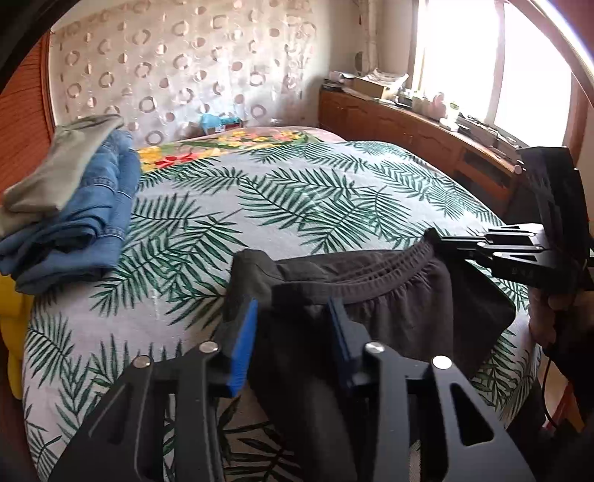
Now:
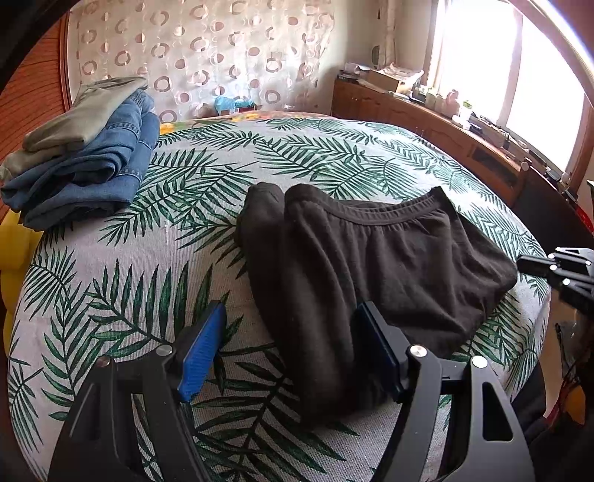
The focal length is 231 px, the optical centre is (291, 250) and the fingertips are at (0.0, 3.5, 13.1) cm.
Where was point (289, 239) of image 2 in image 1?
[280, 325]
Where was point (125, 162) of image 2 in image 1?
[104, 224]
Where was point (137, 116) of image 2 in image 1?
[112, 167]
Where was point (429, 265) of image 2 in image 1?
[428, 326]
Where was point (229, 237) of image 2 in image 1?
[219, 311]
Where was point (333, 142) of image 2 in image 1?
[321, 174]
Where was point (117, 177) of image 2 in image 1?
[99, 239]
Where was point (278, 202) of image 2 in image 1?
[265, 275]
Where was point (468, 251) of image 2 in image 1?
[467, 300]
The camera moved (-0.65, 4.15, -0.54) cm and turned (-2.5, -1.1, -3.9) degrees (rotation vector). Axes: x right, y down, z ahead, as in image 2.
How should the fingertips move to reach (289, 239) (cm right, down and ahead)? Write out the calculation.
Same point in image 1: (280, 325)
Lens distortion: small
Without the rotation = (280, 325) rotated by (2.5, 1.1, 3.9) degrees = (280, 313)
Parallax in y = 313 - 239 = 74 px
Pixels from centre = 313 - 250 = 63 px
Depth = (focal length * move down - pixels from centre * move ahead) / parallax = (231 * 4.15 - 63 * (-0.54)) / 74 = (958.65 - (-34.02)) / 74 = 992.67 / 74 = 13.4 cm
Right of the camera = (x - centre x) * depth / focal length = (289 - 291) * 13.4 / 231 = -0.1 cm
Down from the camera = (y - centre y) * depth / focal length = (239 - 250) * 13.4 / 231 = -0.6 cm
Offset = (right, down, depth) - fingertips = (-0.1, -0.6, 13.4) - (0.0, 3.5, 13.1) = (-0.1, -4.1, 0.3) cm
Between the fingers? no
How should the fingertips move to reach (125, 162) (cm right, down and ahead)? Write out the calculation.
Same point in image 1: (104, 224)
Lens distortion: too large to triangulate
Estimated depth ≈ 16.4 cm
Right of the camera ≈ -15.7 cm
Down from the camera ≈ -8.3 cm
Offset = (right, down, depth) - fingertips = (-15.7, -8.3, 16.4) - (0.0, 3.5, 13.1) = (-15.7, -11.8, 3.3) cm
Between the fingers? no
